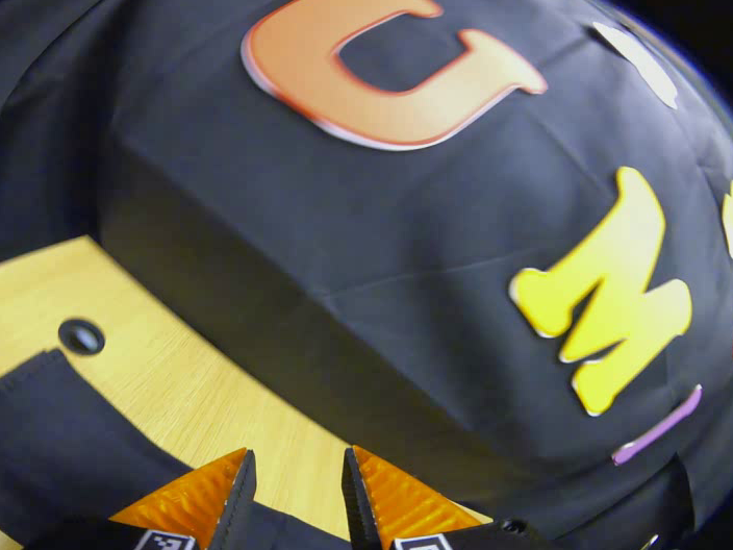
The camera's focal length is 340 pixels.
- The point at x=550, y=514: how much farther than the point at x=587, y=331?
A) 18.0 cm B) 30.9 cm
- A) 18.0 cm
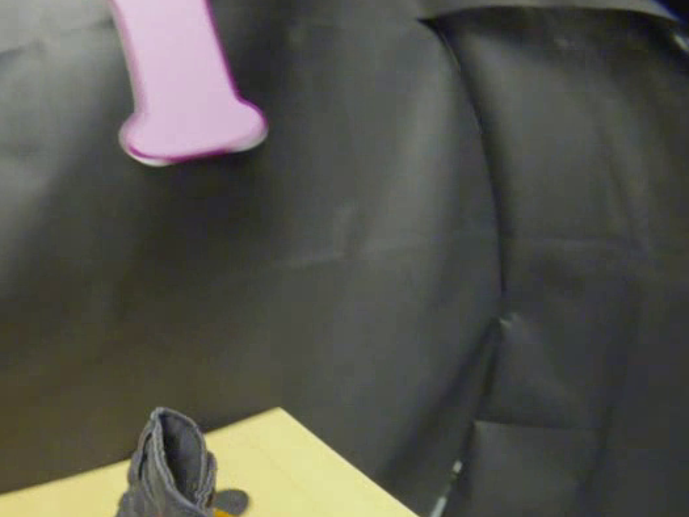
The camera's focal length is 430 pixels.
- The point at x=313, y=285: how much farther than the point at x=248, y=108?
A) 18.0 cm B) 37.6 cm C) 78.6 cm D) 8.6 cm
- D) 8.6 cm
